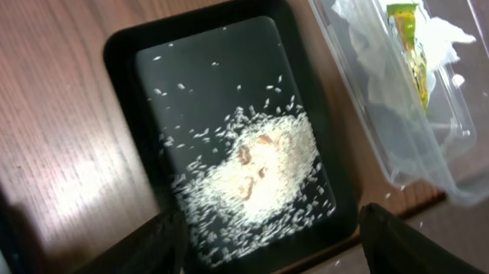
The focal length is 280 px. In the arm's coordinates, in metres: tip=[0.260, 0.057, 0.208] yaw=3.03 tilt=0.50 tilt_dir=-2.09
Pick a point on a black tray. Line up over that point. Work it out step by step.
Black tray: pixel (124, 61)
Where the gripper would land: (229, 151)
Error right in the image ~ -0.106 m
Error up in the image ~ 0.095 m
Image right, in the arm's axes = (cos(yaw), sin(yaw)) = (cos(3.03), sin(3.03)) = (-0.994, 0.111)
Image up, in the arm's axes = (-sin(yaw), cos(yaw)) = (-0.111, -0.994)
Move = error right * image right + error up * image up = -0.106 * (-0.994, 0.111) + 0.095 * (-0.111, -0.994) = (0.095, -0.106) m
New position = tip + move = (0.260, 0.057) + (0.095, -0.106) = (0.355, -0.049) m
Distance to move = sqrt(0.095**2 + (-0.106)**2) = 0.142 m
Already lined up (within 0.02 m)? 0.142 >= 0.02, so no
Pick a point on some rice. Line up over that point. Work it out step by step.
Rice: pixel (262, 167)
Where the gripper would land: (229, 151)
Error right in the image ~ 0.035 m
Error up in the image ~ -0.017 m
Image right, in the arm's axes = (cos(yaw), sin(yaw)) = (cos(3.03), sin(3.03)) = (-0.994, 0.111)
Image up, in the arm's axes = (-sin(yaw), cos(yaw)) = (-0.111, -0.994)
Move = error right * image right + error up * image up = 0.035 * (-0.994, 0.111) + (-0.017) * (-0.111, -0.994) = (-0.033, 0.021) m
New position = tip + move = (0.260, 0.057) + (-0.033, 0.021) = (0.227, 0.078) m
Distance to move = sqrt((-0.033)**2 + 0.021**2) = 0.039 m
Already lined up (within 0.02 m)? 0.039 >= 0.02, so no
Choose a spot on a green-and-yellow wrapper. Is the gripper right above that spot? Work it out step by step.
Green-and-yellow wrapper: pixel (409, 43)
Where the gripper would land: (229, 151)
Error right in the image ~ 0.206 m
Error up in the image ~ 0.126 m
Image right, in the arm's axes = (cos(yaw), sin(yaw)) = (cos(3.03), sin(3.03)) = (-0.994, 0.111)
Image up, in the arm's axes = (-sin(yaw), cos(yaw)) = (-0.111, -0.994)
Move = error right * image right + error up * image up = 0.206 * (-0.994, 0.111) + 0.126 * (-0.111, -0.994) = (-0.219, -0.102) m
New position = tip + move = (0.260, 0.057) + (-0.219, -0.102) = (0.041, -0.045) m
Distance to move = sqrt((-0.219)**2 + (-0.102)**2) = 0.242 m
Lined up (within 0.02 m)? 0.242 >= 0.02, so no
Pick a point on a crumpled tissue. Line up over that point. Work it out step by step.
Crumpled tissue: pixel (371, 61)
Where the gripper would land: (229, 151)
Error right in the image ~ 0.140 m
Error up in the image ~ 0.096 m
Image right, in the arm's axes = (cos(yaw), sin(yaw)) = (cos(3.03), sin(3.03)) = (-0.994, 0.111)
Image up, in the arm's axes = (-sin(yaw), cos(yaw)) = (-0.111, -0.994)
Move = error right * image right + error up * image up = 0.140 * (-0.994, 0.111) + 0.096 * (-0.111, -0.994) = (-0.150, -0.080) m
New position = tip + move = (0.260, 0.057) + (-0.150, -0.080) = (0.110, -0.023) m
Distance to move = sqrt((-0.150)**2 + (-0.080)**2) = 0.170 m
Already lined up (within 0.02 m)? 0.170 >= 0.02, so no
